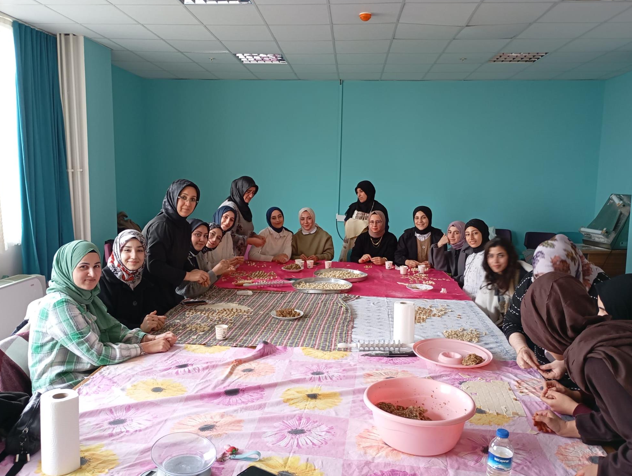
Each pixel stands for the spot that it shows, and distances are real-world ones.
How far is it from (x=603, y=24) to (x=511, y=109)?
2341 mm

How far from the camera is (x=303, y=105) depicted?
6.48 meters

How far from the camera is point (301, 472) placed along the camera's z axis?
45.3 inches

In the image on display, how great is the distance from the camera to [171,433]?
1.26 meters

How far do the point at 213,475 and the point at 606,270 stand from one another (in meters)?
5.58

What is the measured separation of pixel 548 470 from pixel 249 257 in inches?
135

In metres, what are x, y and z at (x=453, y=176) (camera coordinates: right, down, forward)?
(1.89, -0.85, 6.41)

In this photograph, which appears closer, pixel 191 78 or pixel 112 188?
pixel 112 188

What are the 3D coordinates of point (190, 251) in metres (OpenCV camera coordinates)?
(-0.91, 0.10, 3.39)

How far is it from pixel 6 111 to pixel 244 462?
4.06 metres

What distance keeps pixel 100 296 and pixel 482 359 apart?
2.00m

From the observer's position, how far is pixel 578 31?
4064 millimetres

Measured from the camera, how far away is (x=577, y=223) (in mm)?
6321

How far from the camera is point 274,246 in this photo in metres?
4.51

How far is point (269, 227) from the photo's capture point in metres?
4.64

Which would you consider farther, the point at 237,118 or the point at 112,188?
the point at 237,118

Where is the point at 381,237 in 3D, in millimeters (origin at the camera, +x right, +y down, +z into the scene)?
(650, -6, 4646)

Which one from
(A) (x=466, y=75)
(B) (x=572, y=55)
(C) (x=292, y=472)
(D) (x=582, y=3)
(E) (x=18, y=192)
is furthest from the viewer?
(A) (x=466, y=75)

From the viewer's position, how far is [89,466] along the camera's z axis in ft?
3.81

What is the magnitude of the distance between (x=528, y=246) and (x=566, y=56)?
247cm

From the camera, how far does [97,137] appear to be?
4.78m

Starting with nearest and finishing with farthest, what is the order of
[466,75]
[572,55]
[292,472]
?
[292,472] < [572,55] < [466,75]
